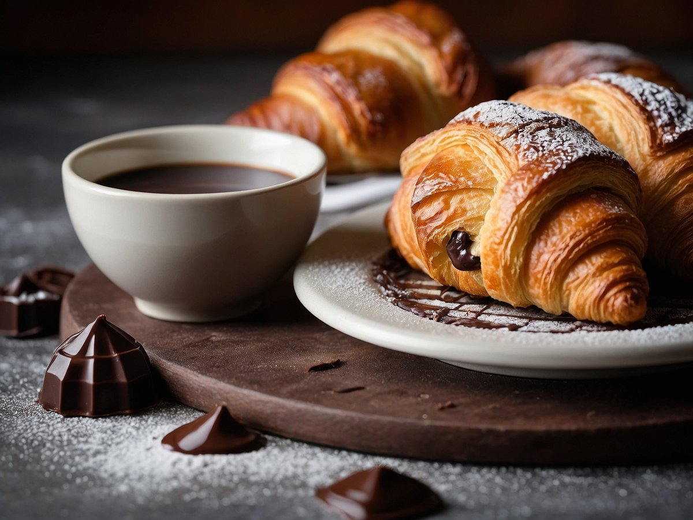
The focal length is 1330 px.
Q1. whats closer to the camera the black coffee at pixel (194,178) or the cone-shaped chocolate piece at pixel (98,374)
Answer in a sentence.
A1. Between the black coffee at pixel (194,178) and the cone-shaped chocolate piece at pixel (98,374), the one more in the foreground is the cone-shaped chocolate piece.

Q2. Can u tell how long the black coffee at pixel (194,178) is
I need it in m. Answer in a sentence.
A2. At its longest, the black coffee at pixel (194,178) measures roughly 0.084m.

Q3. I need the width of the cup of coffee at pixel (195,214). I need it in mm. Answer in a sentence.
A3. A grasp on the cup of coffee at pixel (195,214) requires a jaw opening of about 99mm.

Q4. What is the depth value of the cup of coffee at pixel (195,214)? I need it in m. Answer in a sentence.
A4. The cup of coffee at pixel (195,214) sits 0.508m from the camera.

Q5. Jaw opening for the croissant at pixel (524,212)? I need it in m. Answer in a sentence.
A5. A grasp on the croissant at pixel (524,212) requires a jaw opening of about 0.098m.

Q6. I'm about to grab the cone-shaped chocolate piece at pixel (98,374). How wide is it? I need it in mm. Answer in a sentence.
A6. To grasp the cone-shaped chocolate piece at pixel (98,374), the gripper must open about 40mm.

